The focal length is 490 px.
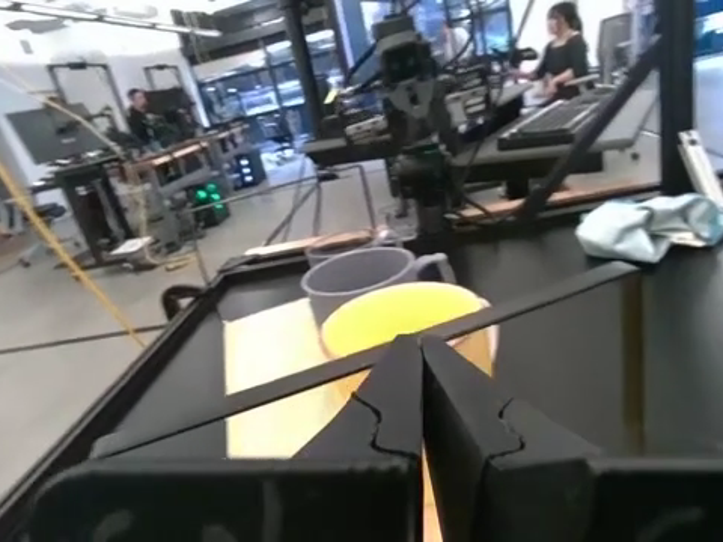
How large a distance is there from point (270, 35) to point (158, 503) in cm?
583.8

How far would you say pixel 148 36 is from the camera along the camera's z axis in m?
5.02

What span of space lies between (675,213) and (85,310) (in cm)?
391.3

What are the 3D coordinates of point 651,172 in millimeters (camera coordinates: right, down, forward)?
(492, -168, 810)

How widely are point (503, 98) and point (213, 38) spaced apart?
185.80 inches

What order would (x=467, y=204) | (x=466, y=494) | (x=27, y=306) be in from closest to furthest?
(x=466, y=494), (x=467, y=204), (x=27, y=306)

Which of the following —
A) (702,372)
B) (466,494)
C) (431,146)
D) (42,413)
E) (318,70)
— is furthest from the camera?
(42,413)

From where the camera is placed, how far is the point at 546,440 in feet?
0.20

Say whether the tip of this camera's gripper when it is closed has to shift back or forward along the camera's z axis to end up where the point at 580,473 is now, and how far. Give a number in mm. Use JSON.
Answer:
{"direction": "back", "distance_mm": 71}

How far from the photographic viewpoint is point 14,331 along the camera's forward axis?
3.57 metres

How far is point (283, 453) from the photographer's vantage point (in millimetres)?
335

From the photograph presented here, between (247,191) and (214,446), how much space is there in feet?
16.66

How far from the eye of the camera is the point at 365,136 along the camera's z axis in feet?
1.97

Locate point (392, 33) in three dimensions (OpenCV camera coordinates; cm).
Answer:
(3.6, -27.7, 56.8)

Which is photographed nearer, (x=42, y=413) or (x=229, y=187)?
(x=42, y=413)

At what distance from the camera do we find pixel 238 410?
15.7 cm

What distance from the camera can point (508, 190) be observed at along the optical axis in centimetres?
100.9

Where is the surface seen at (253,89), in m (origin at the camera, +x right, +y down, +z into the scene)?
(-1.135, -1.917, 5.180)

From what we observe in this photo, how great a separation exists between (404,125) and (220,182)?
490.9 centimetres

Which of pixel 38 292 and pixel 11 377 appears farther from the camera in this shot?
pixel 38 292

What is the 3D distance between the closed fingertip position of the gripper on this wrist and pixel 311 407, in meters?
0.29

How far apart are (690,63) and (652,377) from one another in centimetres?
49.0

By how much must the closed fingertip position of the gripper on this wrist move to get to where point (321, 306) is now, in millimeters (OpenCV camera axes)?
(-42, 5, 243)

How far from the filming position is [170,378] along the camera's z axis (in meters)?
0.57

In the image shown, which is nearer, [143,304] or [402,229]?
[402,229]

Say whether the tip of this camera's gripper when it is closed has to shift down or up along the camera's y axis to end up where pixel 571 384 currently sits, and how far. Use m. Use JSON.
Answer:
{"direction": "down", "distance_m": 0.075}

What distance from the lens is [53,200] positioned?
15.222 ft
